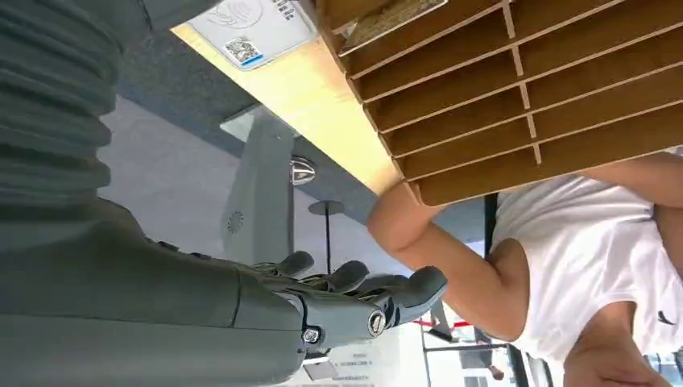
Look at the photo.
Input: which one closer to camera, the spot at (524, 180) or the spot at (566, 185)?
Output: The spot at (524, 180)
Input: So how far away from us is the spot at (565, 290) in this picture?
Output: About 615mm
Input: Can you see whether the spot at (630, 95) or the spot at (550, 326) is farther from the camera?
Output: The spot at (550, 326)
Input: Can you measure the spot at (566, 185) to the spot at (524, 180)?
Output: About 472mm
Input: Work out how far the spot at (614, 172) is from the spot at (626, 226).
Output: About 111mm
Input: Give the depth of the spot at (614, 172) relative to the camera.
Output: About 611mm
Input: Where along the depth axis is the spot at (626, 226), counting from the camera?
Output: About 638mm
